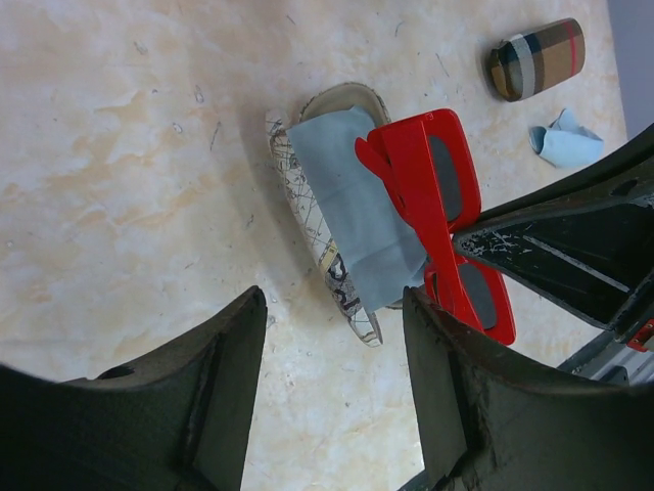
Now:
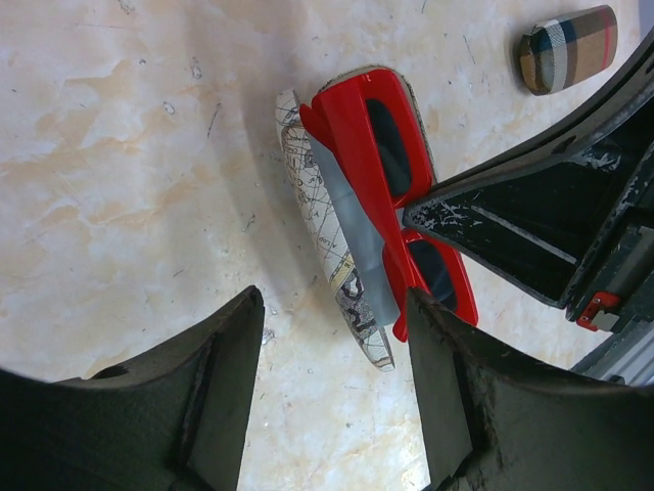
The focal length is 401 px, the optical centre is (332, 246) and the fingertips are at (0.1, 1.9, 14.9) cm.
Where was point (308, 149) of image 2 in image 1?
[292, 153]
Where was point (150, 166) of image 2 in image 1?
[163, 176]
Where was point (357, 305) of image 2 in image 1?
[342, 285]
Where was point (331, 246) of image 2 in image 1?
[316, 234]
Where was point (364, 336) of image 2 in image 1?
[351, 313]
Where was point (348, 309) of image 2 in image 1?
[336, 290]
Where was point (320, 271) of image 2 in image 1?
[312, 261]
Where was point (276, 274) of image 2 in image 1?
[274, 267]
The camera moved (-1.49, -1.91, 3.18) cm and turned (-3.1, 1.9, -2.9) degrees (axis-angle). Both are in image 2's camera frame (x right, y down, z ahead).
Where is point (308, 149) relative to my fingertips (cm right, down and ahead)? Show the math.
Match in image 1: (292, 153)
Lens distortion: small
With the camera's turn undone = (292, 153) rotated by (3.1, -1.9, 2.9) degrees = (283, 127)
Disparity in x = 283 - 308 = -25 px
Pixels from centre = 283 - 332 = -49 px
Depth = (focal length · move right - pixels from centre · move ahead) / disparity = (401 · (-1.49) - (-49) · 3.18) / (-25) = (-597.49 - (-155.82)) / (-25) = -441.67 / (-25) = 17.7 cm
Right of the camera = (x - centre x) · depth / focal length = (308 - 332) · 17.7 / 401 = -1.1 cm
Down from the camera = (y - centre y) · depth / focal length = (149 - 246) · 17.7 / 401 = -4.3 cm
From the fingertips = (right, down, depth) - fingertips = (-1.1, -4.3, 17.7) - (0.1, 1.9, 14.9) = (-1.2, -6.2, 2.8) cm
Between the fingers? no
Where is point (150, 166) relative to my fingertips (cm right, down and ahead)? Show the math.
Match in image 1: (163, 176)
Lens distortion: small
With the camera's turn undone = (163, 176) rotated by (3.1, -1.9, 2.9) degrees = (149, 143)
Disparity in y = 143 - 166 = -23 px
Pixels from centre = 143 - 246 = -103 px
Depth = (focal length · move down - pixels from centre · move ahead) / disparity = (401 · (-1.91) - (-103) · 3.18) / (-23) = (-765.91 - (-327.54)) / (-23) = -438.37 / (-23) = 19.1 cm
Right of the camera = (x - centre x) · depth / focal length = (150 - 332) · 19.1 / 401 = -8.7 cm
Down from the camera = (y - centre y) · depth / focal length = (166 - 246) · 19.1 / 401 = -3.8 cm
From the fingertips = (right, down, depth) - fingertips = (-8.7, -3.8, 19.1) - (0.1, 1.9, 14.9) = (-8.8, -5.7, 4.2) cm
Between the fingers? no
